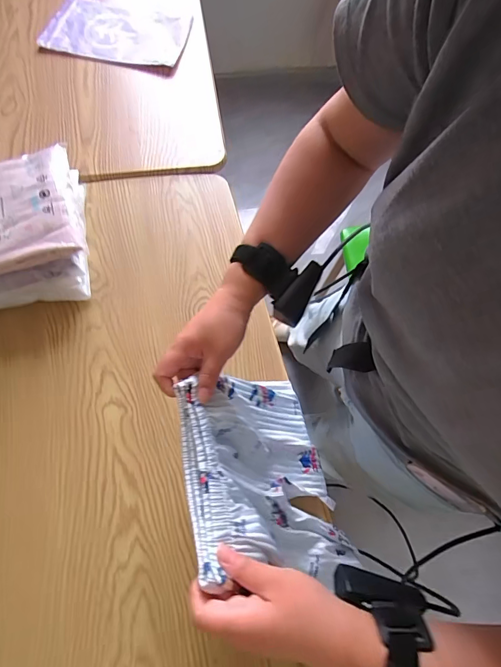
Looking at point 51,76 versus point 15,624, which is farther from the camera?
point 51,76

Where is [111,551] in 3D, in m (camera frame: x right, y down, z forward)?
(-0.185, 0.281, 0.482)

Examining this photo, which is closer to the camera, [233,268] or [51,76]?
[233,268]

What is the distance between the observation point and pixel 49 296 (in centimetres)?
55.6

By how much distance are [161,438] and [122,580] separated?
6.93 inches

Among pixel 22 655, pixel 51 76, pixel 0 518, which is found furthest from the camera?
pixel 51 76

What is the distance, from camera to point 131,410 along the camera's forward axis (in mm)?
539

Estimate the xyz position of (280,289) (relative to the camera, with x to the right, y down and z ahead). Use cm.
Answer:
(2.7, -4.9, 40.8)

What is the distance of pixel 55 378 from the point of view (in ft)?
1.770

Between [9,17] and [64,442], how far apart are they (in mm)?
989

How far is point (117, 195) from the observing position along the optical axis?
2.226 feet

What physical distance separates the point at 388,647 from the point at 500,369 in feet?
0.709

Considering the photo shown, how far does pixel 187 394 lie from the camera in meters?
0.366

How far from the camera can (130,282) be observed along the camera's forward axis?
0.614 m

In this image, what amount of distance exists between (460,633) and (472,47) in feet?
1.264

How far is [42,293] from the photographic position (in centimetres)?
54.7

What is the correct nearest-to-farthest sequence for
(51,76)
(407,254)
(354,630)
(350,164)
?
(407,254)
(354,630)
(350,164)
(51,76)

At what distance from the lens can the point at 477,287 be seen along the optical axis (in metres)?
0.215

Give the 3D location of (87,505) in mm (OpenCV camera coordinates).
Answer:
(-224, 231, 495)

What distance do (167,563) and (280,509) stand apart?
16.3cm

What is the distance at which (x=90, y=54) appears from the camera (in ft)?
2.540

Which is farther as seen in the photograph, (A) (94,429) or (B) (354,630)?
(A) (94,429)

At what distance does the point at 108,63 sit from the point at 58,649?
1028mm
